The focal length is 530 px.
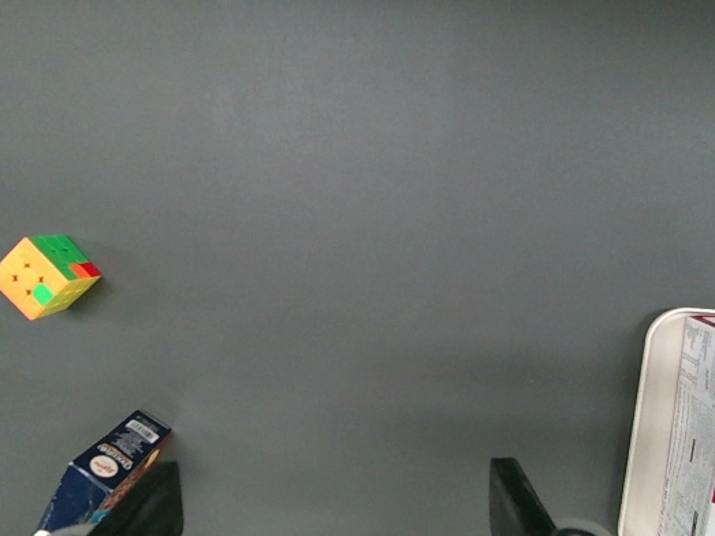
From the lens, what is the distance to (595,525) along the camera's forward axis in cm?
53.3

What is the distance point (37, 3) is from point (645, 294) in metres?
0.654

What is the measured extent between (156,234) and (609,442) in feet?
1.673

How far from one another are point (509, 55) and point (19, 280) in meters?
0.503

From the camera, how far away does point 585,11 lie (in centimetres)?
48.8

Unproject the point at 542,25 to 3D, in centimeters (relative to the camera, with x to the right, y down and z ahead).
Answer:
(17.0, -22.3, 49.2)

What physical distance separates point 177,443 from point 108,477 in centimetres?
10.6

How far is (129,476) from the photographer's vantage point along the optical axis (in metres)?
0.477

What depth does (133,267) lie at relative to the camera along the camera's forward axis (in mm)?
547

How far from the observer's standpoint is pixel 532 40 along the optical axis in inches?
19.45

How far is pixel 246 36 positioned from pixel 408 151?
187 millimetres

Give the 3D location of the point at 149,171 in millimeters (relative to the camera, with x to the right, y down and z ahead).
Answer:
(-206, -95, 534)

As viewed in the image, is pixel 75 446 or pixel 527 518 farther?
pixel 75 446

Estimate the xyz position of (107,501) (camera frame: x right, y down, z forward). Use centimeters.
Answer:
(-21.6, 20.2, 45.2)

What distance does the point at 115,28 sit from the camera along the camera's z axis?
52.2 cm

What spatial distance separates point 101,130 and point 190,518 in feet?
1.374

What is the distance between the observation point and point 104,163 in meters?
0.537

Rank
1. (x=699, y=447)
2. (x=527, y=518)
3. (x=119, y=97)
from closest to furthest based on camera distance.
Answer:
(x=527, y=518) → (x=699, y=447) → (x=119, y=97)

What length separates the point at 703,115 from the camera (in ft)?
1.602

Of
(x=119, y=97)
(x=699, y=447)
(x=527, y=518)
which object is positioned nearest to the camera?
(x=527, y=518)

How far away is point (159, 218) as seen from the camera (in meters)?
0.539

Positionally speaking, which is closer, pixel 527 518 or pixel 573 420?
pixel 527 518

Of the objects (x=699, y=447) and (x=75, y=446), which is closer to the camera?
(x=699, y=447)
